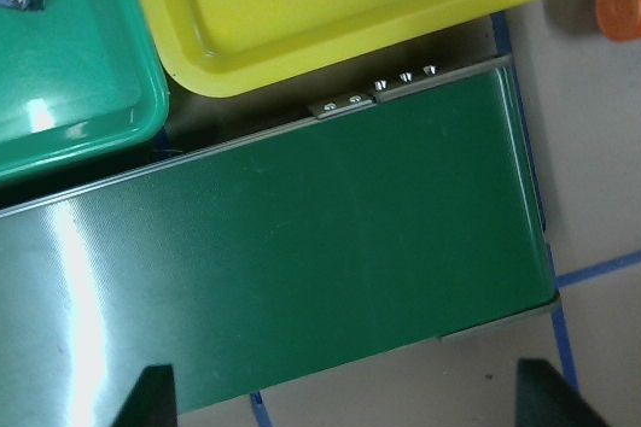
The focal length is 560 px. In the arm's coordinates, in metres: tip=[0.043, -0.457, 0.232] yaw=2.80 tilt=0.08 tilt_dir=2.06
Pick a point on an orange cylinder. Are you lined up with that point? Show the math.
Orange cylinder: pixel (640, 0)
Spot straight below the gripper: (305, 226)
Offset right in the image ≈ 0.202 m
Offset up in the image ≈ 0.126 m
Image right, in the arm's axes = (cos(yaw), sin(yaw)) = (cos(2.80), sin(2.80)) = (-0.942, 0.335)
Image up, in the arm's axes = (-sin(yaw), cos(yaw)) = (-0.335, -0.942)
Move = offset right × image right + offset up × image up = 0.202 × (-0.942, 0.335) + 0.126 × (-0.335, -0.942) = (-0.232, -0.051) m
Target = tip + move = (0.043, -0.457) + (-0.232, -0.051) = (-0.189, -0.508) m
Length of the move = √((-0.232)² + (-0.051)²) = 0.238 m
Lined up (within 0.02 m)? 0.238 ≥ 0.02, so no
